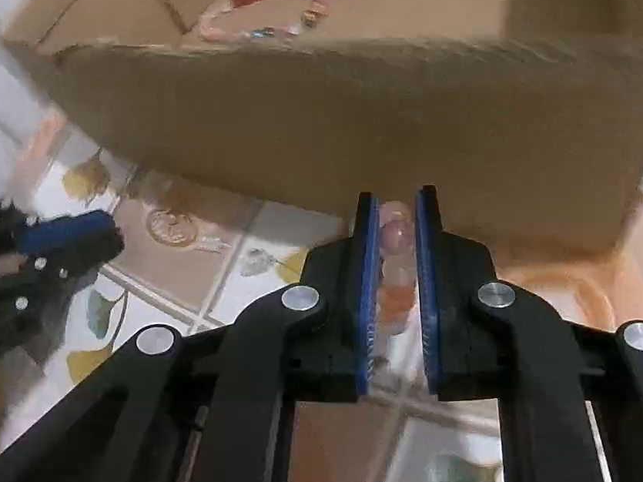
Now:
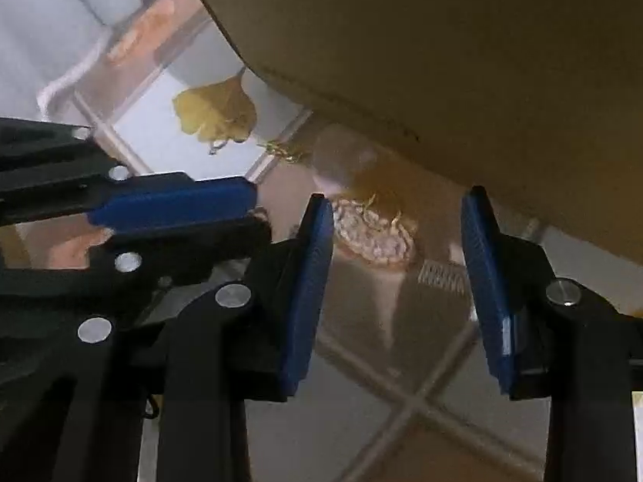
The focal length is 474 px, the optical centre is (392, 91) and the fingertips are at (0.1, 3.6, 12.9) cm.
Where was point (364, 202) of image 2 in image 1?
[167, 211]
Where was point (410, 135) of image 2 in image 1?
[194, 168]
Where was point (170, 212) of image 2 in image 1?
[60, 236]
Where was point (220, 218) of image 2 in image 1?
[88, 233]
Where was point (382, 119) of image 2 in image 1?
[179, 161]
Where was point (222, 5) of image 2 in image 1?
[76, 113]
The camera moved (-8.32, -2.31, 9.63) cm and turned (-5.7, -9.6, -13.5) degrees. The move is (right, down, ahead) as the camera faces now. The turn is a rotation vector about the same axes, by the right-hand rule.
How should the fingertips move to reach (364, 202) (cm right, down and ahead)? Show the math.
Same point in image 1: (167, 211)
Lens distortion: too large to triangulate
Depth by eye ≈ 16.2 cm
Right of the camera = (x − centre x) × depth / focal length = (364 − 392) × 16.2 / 474 = -1.0 cm
Down from the camera = (y − centre y) × depth / focal length = (202 − 91) × 16.2 / 474 = 3.8 cm
Offset = (right, down, depth) − fingertips = (-1.0, 3.8, 16.2) − (0.1, 3.6, 12.9) = (-1.1, 0.2, 3.3) cm
Between the fingers? no
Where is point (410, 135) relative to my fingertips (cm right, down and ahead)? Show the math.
Same point in image 1: (194, 168)
Lens distortion: too large to triangulate
Depth by eye ≈ 15.0 cm
Right of the camera = (x − centre x) × depth / focal length = (410 − 392) × 15.0 / 474 = 0.6 cm
Down from the camera = (y − centre y) × depth / focal length = (135 − 91) × 15.0 / 474 = 1.4 cm
Offset = (right, down, depth) − fingertips = (0.6, 1.4, 15.0) − (0.1, 3.6, 12.9) = (0.5, -2.2, 2.1) cm
Between the fingers? no
